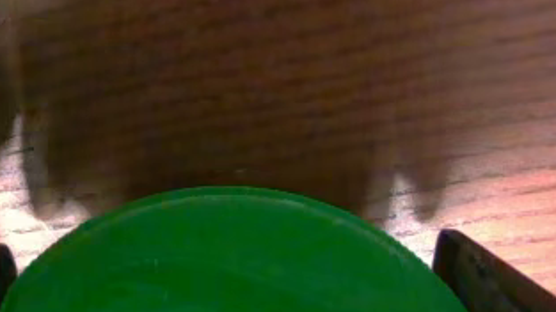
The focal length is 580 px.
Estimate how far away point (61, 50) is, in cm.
8.9
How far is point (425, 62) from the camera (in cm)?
8.8
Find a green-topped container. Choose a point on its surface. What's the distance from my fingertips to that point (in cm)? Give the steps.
Where the fingertips would meet: at (212, 290), depth ~ 9.5 cm
Green-topped container: at (224, 293), depth ~ 6.9 cm
Ahead = object depth - fingertip depth = 6.9 - 9.5 = -2.6 cm
Right of the fingertips ~ 0.2 cm
Down from the fingertips ~ -0.9 cm
Distance = sqrt(ahead**2 + right**2 + down**2) = sqrt((-2.6)**2 + 0.2**2 + (-0.9)**2) = 2.8 cm
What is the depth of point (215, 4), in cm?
8.4
